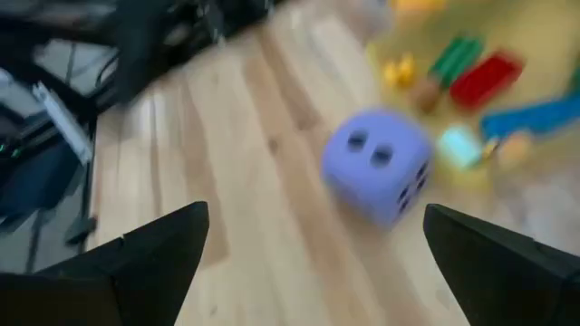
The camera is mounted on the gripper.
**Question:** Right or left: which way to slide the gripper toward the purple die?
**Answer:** right

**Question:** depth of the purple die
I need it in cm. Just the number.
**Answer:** 25.0

